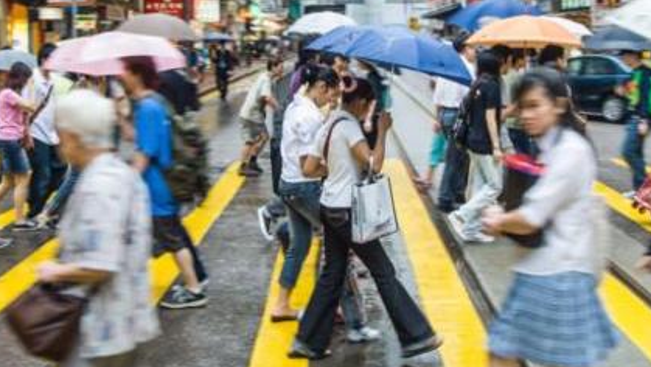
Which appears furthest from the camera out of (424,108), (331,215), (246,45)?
(246,45)

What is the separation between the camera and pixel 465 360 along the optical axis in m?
6.45

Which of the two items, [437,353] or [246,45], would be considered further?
[246,45]

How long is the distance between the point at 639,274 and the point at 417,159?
299 inches

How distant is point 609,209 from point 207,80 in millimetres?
31128

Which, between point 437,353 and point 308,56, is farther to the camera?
point 308,56

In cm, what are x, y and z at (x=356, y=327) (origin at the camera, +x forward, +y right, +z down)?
(678, 20, 94)

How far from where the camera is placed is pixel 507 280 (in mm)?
8004

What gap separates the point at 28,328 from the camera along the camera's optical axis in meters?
3.90

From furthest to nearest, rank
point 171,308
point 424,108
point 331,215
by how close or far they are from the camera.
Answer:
point 424,108 > point 171,308 > point 331,215

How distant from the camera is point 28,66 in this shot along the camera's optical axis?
10140 millimetres

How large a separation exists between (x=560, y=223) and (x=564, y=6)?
131ft

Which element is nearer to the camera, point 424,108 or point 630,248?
point 630,248

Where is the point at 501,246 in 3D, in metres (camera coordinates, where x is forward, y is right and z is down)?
(9.22, 1.57, 0.56)

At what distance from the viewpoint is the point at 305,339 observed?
6.37 m

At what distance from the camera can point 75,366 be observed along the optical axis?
3989 millimetres

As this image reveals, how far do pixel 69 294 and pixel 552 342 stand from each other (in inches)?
75.4

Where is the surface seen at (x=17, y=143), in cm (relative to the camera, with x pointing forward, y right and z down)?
(996, -297, -38)

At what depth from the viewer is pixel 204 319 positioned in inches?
289

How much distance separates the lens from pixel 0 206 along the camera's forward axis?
39.6ft

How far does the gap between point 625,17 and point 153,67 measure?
335 cm

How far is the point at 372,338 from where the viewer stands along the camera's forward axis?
6768mm

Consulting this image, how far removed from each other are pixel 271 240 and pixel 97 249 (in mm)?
6158
